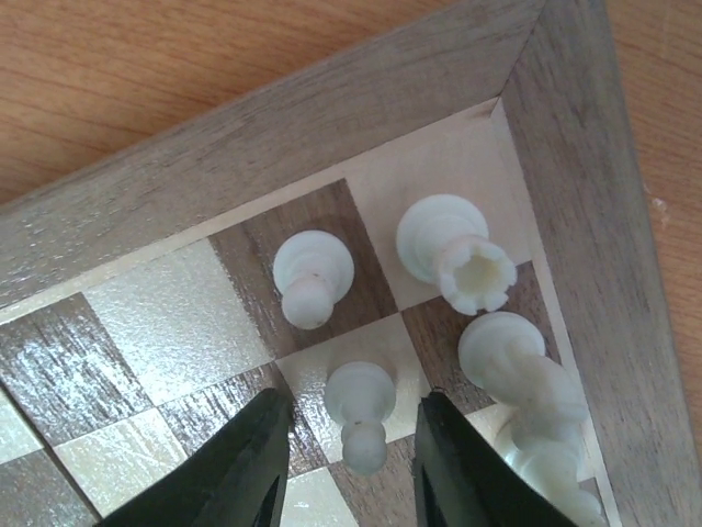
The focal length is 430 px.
Between the rook near (452, 245) and the standing white pawn near (362, 410), the nearer to the camera turns out to be the rook.
Measured point to point, the standing white pawn near (362, 410) and the rook near (452, 245) are 0.04 m apart.
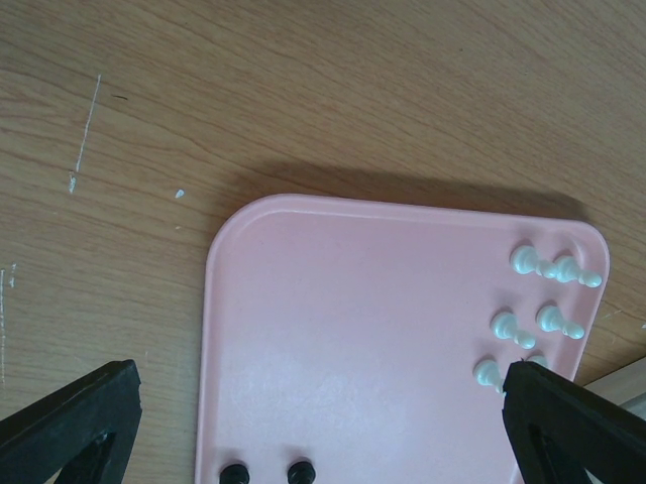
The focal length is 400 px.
Between pixel (492, 204) and pixel (314, 149), the nearer to the camera turns out to be pixel (314, 149).
Measured point to point, pixel (208, 284) and the pink tray near (333, 304) are 0.06 m apart.
